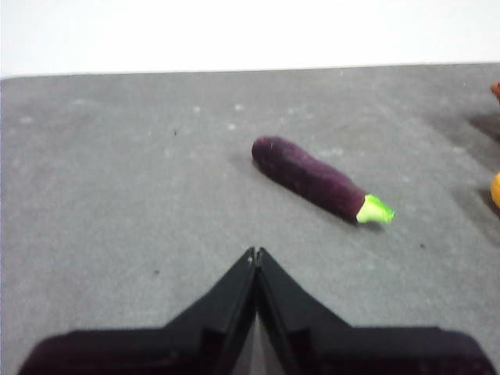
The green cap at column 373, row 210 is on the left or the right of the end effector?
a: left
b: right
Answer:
b: right
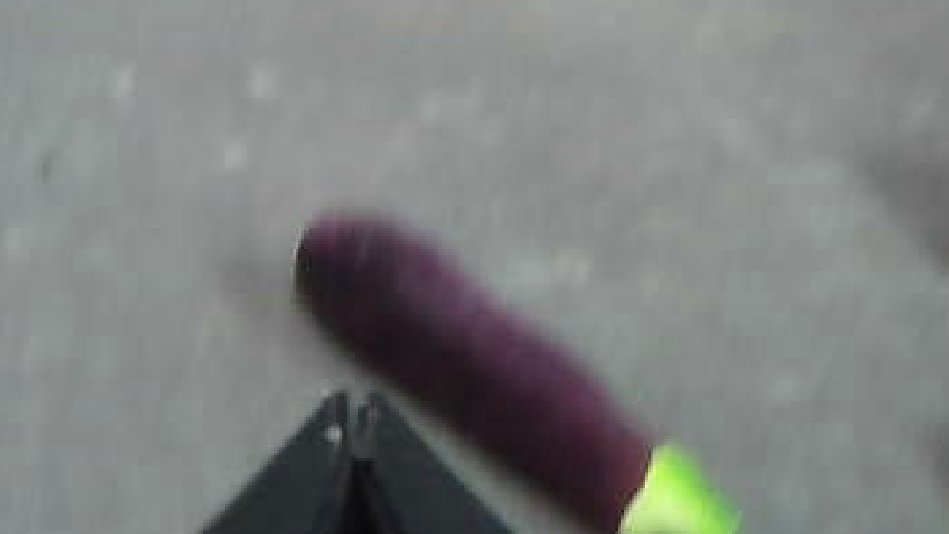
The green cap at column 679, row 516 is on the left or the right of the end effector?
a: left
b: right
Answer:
b: right
